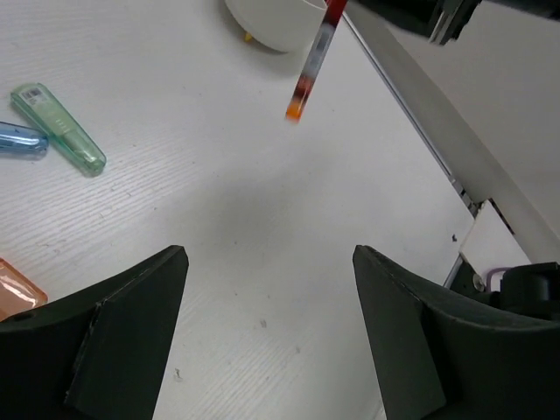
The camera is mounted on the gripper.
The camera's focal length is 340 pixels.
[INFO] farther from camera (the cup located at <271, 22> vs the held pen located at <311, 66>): the cup
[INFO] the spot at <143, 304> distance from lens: 10.3 cm
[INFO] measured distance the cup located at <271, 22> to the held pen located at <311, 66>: 25.7 cm
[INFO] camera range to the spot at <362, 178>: 48.8 cm
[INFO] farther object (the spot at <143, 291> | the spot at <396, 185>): the spot at <396, 185>
